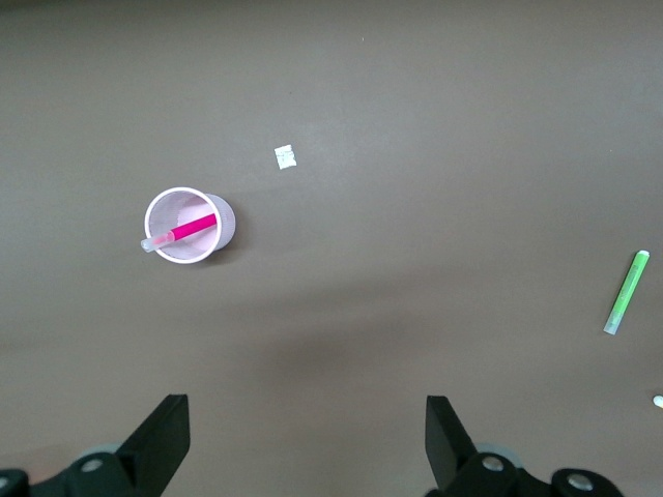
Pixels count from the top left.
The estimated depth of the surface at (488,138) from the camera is 22.0 in.
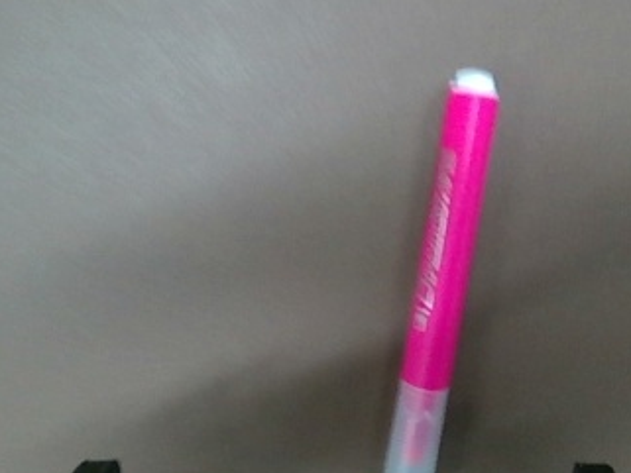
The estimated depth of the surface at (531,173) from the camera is 9.3 in.
